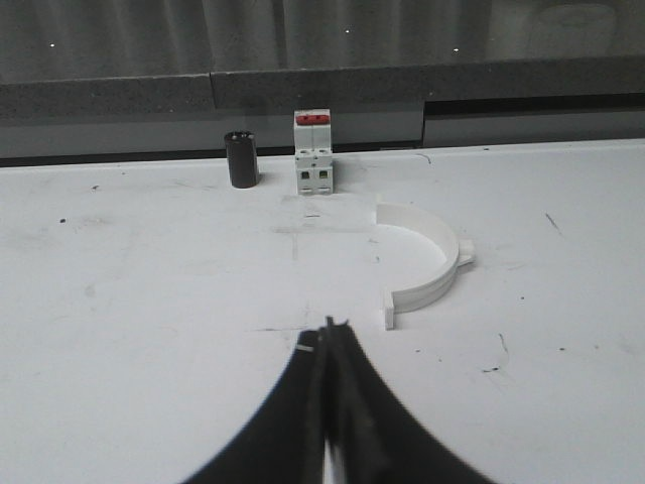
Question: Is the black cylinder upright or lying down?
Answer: The black cylinder is standing upright.

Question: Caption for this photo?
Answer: Small parts on a scuffed white table

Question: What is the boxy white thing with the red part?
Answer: It looks like a circuit breaker with a red switch.

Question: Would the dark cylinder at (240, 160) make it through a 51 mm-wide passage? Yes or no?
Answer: Yes.

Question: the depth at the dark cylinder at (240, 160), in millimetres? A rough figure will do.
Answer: Around 487 mm.

